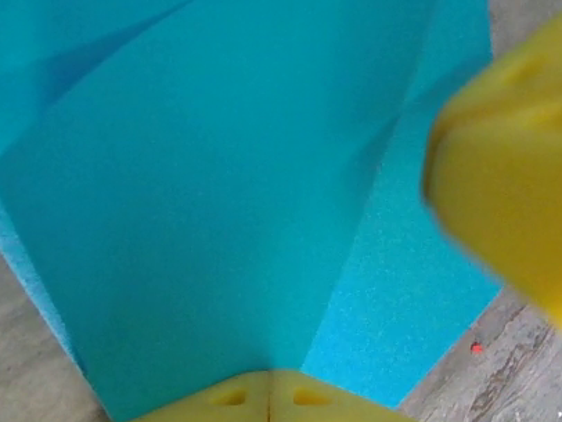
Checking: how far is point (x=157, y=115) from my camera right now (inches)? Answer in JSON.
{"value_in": 2.7}

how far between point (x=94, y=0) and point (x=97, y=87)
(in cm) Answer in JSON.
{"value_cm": 1.0}

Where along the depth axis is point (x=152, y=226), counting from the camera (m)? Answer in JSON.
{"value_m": 0.071}

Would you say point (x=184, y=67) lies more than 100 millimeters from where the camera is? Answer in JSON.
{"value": false}

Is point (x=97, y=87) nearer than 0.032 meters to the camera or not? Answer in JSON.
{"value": false}

